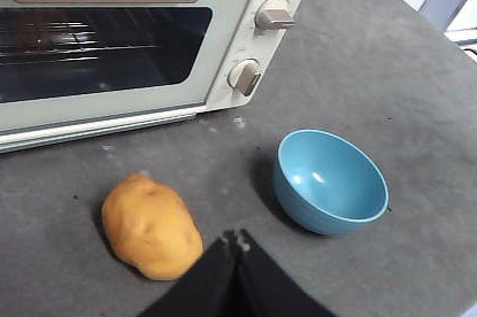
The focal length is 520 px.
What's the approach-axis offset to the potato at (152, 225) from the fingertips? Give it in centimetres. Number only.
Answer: 24
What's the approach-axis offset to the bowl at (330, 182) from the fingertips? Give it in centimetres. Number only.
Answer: 40
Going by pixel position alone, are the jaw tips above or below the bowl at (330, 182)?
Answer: Below.
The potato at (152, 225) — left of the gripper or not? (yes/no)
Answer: Yes.
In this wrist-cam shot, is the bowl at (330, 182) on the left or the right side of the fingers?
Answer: right
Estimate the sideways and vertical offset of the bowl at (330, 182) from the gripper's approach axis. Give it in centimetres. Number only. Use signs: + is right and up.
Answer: 10, -17
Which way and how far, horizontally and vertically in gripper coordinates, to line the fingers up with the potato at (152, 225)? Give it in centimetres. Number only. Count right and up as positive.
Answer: -6, -13
